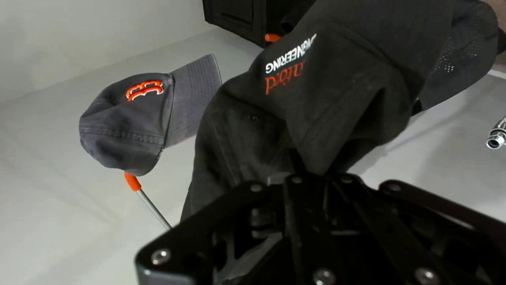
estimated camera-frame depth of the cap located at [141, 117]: 385 millimetres
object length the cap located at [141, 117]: 209 millimetres
